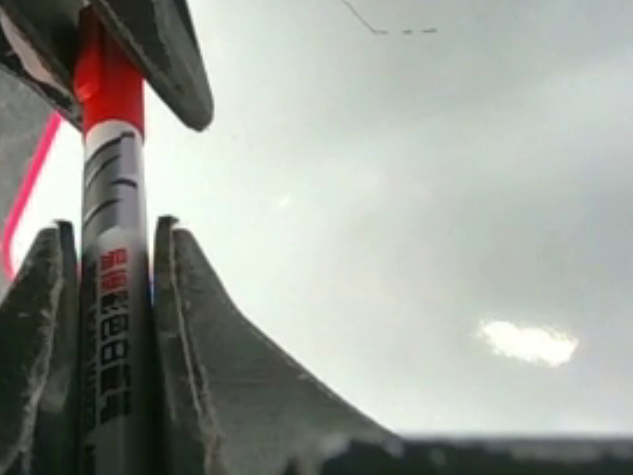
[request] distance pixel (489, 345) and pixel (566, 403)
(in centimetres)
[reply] 2.6 cm.
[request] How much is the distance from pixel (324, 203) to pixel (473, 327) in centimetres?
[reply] 6.1 cm.
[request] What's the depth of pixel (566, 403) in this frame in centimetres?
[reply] 30.7 cm.
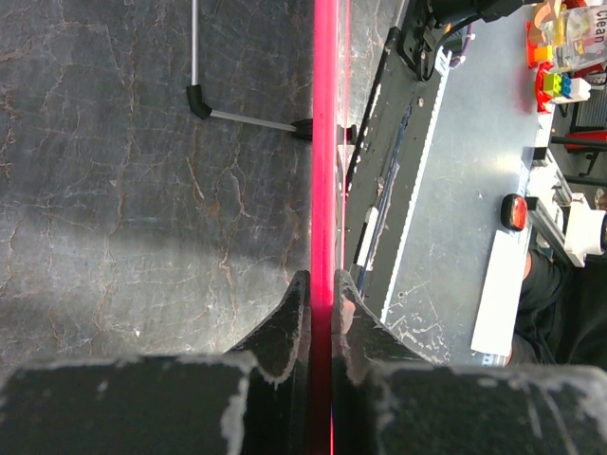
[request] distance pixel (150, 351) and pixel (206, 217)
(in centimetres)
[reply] 10.6 cm.
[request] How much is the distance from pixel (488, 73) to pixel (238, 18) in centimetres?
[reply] 48.8 cm.
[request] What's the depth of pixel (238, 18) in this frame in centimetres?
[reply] 33.2 cm.
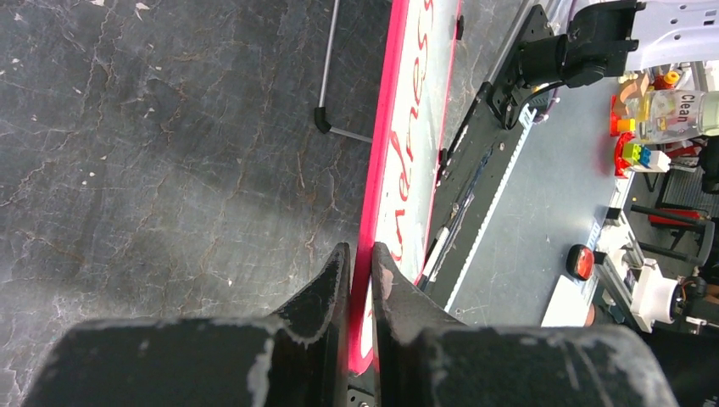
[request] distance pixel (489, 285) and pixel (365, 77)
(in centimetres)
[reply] 36.4 cm.
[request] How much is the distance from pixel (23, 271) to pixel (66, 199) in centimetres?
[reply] 5.2 cm.
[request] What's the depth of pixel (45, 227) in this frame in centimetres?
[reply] 24.0 cm.
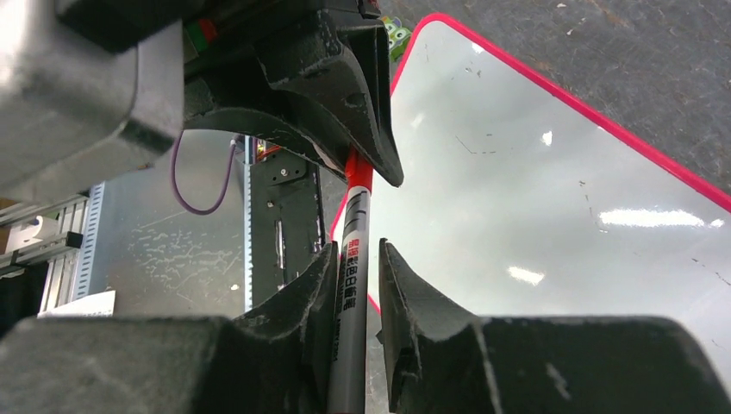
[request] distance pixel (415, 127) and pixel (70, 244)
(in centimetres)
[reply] 71.6 cm.
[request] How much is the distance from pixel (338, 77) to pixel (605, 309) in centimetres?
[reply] 24.0 cm.
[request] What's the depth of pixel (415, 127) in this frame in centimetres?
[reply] 33.8 cm.
